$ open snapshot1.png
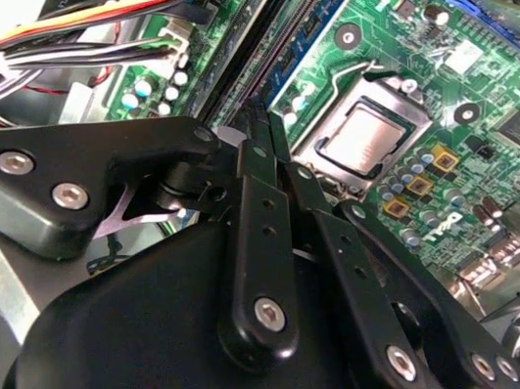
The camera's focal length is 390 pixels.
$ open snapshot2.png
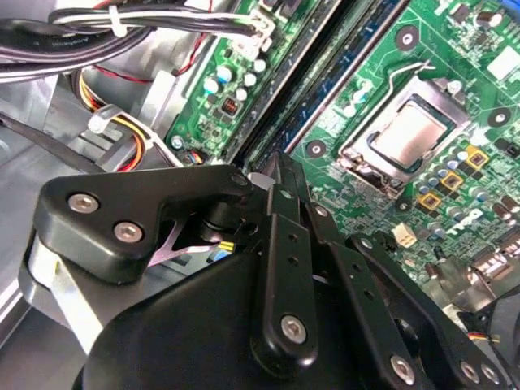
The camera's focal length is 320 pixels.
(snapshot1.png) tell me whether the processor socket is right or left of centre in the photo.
right
